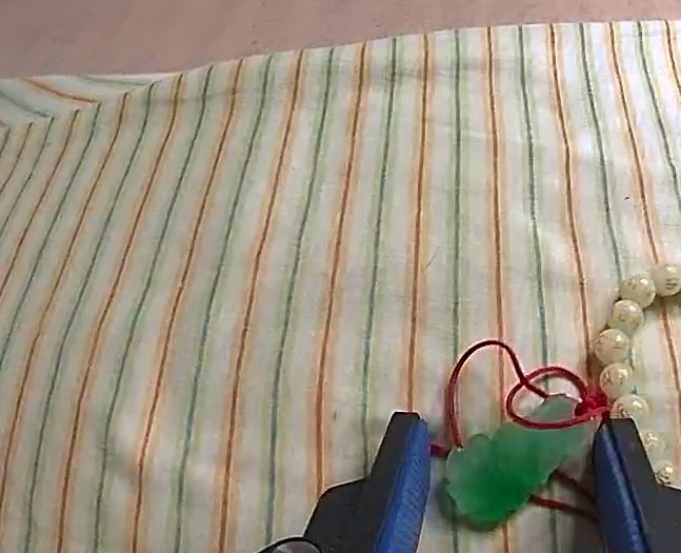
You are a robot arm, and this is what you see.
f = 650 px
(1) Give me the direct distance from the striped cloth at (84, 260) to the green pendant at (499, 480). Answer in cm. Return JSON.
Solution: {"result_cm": 11.1}
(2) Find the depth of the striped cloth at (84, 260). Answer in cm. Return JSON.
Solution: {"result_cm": 15.5}
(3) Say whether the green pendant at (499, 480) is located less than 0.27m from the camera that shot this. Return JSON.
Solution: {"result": true}
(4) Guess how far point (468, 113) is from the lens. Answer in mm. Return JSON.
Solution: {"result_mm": 163}
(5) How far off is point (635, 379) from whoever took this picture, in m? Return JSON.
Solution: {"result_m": 0.118}
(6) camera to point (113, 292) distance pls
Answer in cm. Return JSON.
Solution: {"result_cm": 14.8}
